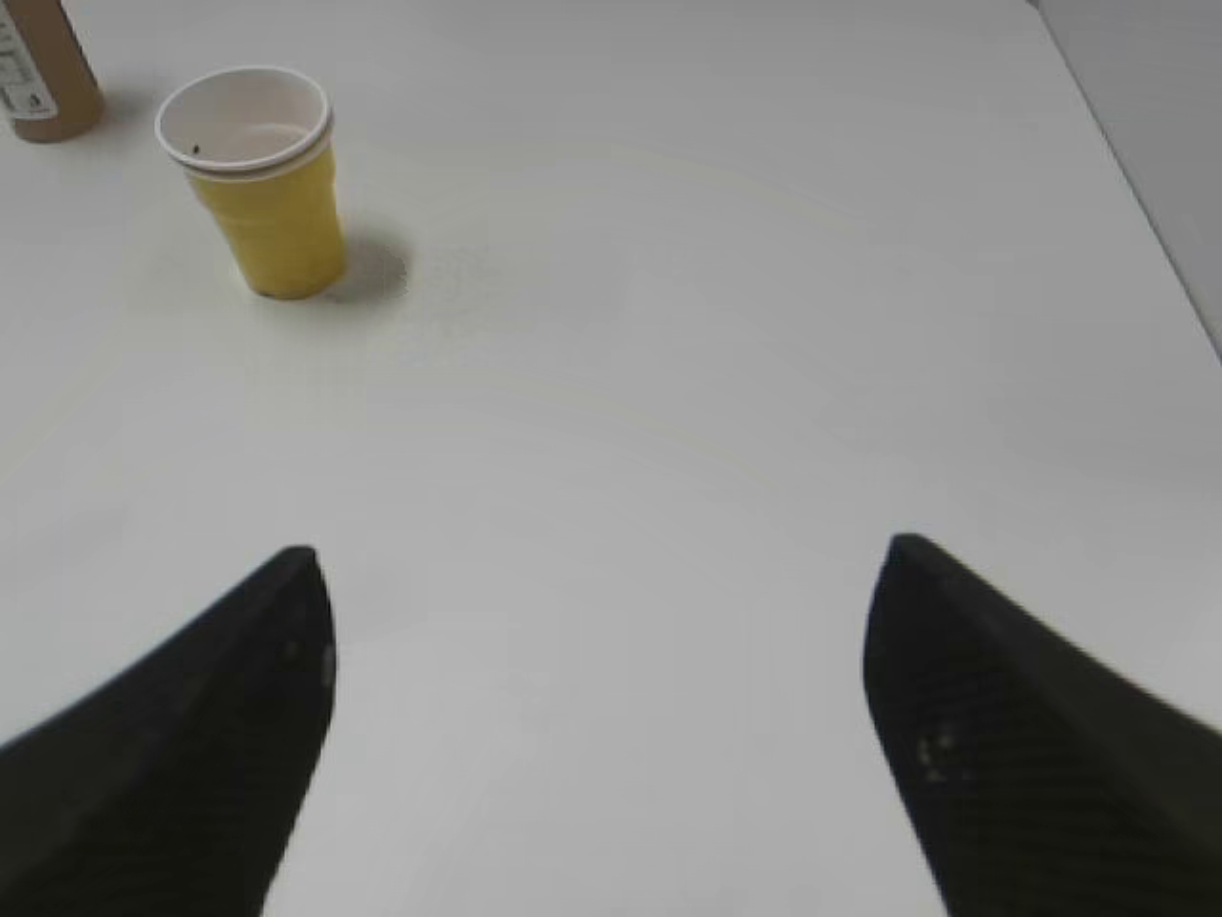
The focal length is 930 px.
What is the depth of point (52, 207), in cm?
48.2
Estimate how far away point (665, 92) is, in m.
0.545
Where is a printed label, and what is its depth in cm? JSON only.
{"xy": [27, 100], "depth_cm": 49.1}
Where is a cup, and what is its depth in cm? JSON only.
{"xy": [243, 128], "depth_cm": 42.8}
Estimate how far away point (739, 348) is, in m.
0.426
